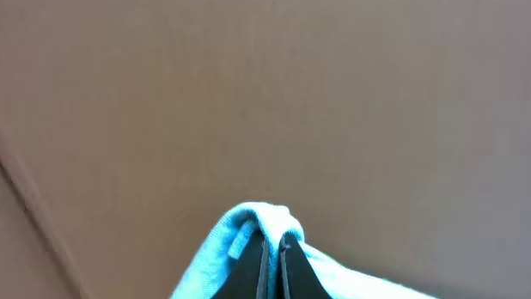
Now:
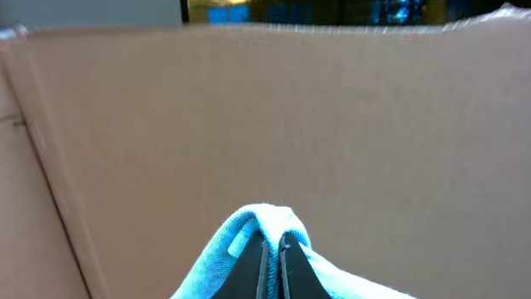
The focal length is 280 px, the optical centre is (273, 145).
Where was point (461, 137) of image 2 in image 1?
[459, 65]
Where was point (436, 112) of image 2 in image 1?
[437, 32]
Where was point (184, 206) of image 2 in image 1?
[136, 140]
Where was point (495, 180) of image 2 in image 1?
[486, 117]
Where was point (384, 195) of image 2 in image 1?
[365, 132]
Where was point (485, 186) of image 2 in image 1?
[474, 125]
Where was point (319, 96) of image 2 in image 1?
[300, 4]
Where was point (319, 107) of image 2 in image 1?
[299, 19]
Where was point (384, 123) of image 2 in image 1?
[375, 44]
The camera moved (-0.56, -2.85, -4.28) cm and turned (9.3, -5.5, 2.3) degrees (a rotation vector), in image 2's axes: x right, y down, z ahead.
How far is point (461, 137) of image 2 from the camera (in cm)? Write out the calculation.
Match in image 1: (459, 65)
Lens distortion: small
Without the rotation = (459, 65) rotated by (-9.3, 5.5, -2.3) degrees = (490, 100)
Disparity in y = 100 - 137 = -37 px
Pixels from centre = 100 - 145 = -45 px
Depth = (focal length × move down - pixels from centre × move ahead) / disparity = (280 × (-2.85) - (-45) × (-4.28)) / (-37) = (-798 - 192.6) / (-37) = -990.6 / (-37) = 26.8 cm
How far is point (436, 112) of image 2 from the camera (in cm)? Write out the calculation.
Match in image 1: (437, 32)
Lens distortion: small
Without the rotation = (437, 32) rotated by (-9.3, 5.5, -2.3) degrees = (461, 70)
Disparity in y = 70 - 112 = -42 px
Pixels from centre = 70 - 145 = -75 px
Depth = (focal length × move down - pixels from centre × move ahead) / disparity = (280 × (-2.85) - (-75) × (-4.28)) / (-42) = (-798 - 321) / (-42) = -1119 / (-42) = 26.6 cm
